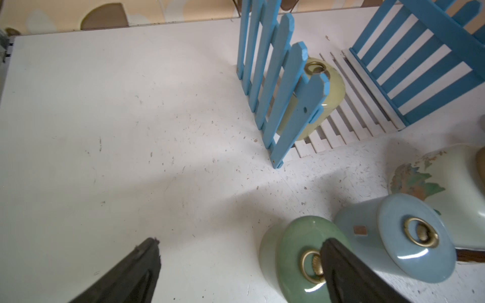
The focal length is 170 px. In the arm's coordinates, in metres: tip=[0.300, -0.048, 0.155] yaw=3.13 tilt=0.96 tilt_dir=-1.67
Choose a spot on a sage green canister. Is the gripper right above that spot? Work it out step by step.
Sage green canister: at (292, 242)
Where the gripper would land: (228, 245)
Offset right in the picture ≈ 0.053 m
Offset up in the picture ≈ 0.002 m
Picture right, in the arm's axes = (cos(yaw), sin(yaw)) = (cos(3.13), sin(3.13)) = (-1.000, 0.012)
Picture up, in the arm's axes = (-sin(yaw), cos(yaw)) = (-0.012, -1.000)
Move = offset right × picture right + offset up × picture up = 0.053 × (-1.000, 0.012) + 0.002 × (-0.012, -1.000) = (-0.053, -0.001) m
New position = tip + move = (0.300, -0.048) + (-0.053, -0.001) = (0.247, -0.049) m
Distance to move = √((-0.053)² + (-0.001)²) = 0.053 m
Lined up (within 0.02 m)? 0.053 ≥ 0.02, so no
